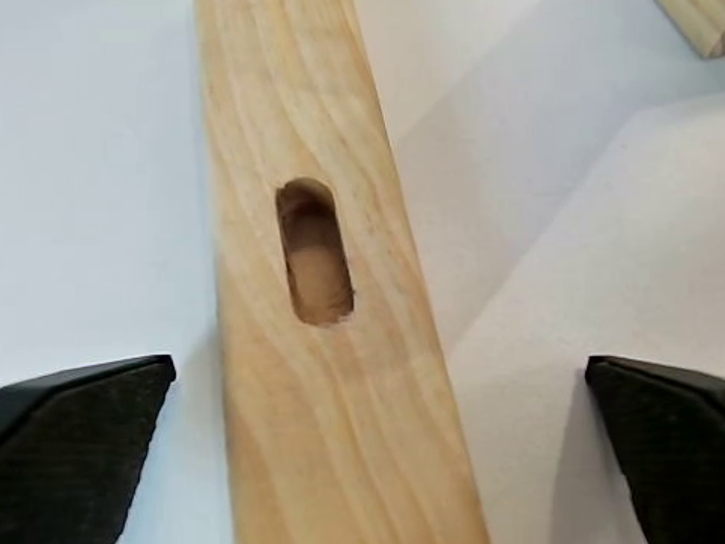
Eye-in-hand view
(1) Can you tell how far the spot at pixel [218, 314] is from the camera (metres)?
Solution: 0.081 m
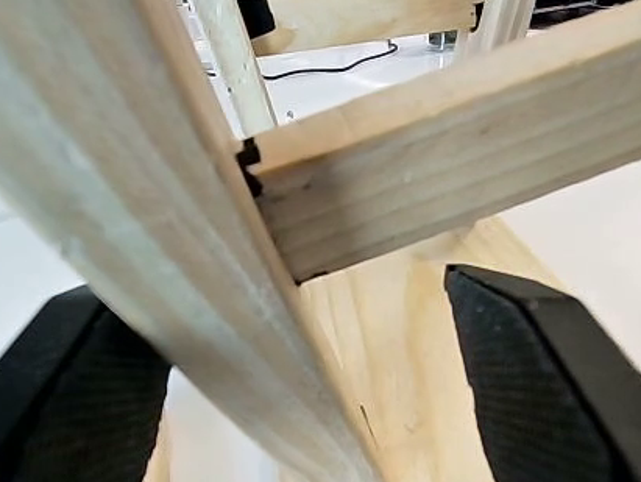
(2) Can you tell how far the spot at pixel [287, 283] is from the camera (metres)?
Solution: 0.076 m
